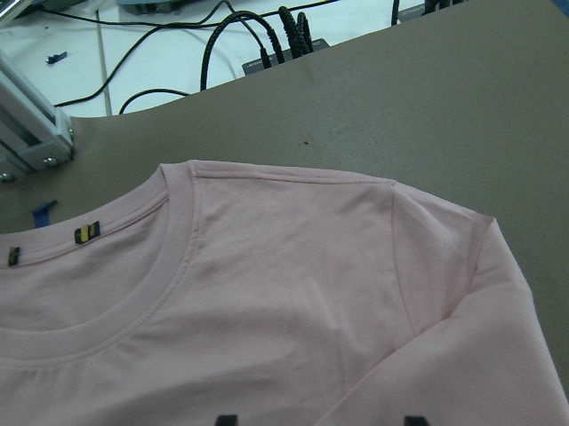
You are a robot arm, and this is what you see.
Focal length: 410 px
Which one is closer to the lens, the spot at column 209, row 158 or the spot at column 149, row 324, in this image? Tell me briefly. The spot at column 149, row 324 is closer to the camera.
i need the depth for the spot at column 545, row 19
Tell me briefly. 29.8 cm.
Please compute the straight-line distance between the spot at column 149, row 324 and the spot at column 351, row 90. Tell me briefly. ~20.5 cm
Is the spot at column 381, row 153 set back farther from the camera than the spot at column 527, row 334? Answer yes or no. Yes
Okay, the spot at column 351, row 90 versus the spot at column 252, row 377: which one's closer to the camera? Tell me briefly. The spot at column 252, row 377 is nearer the lens.
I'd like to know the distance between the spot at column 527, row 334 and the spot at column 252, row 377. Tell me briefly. They're about 14.0 cm apart.
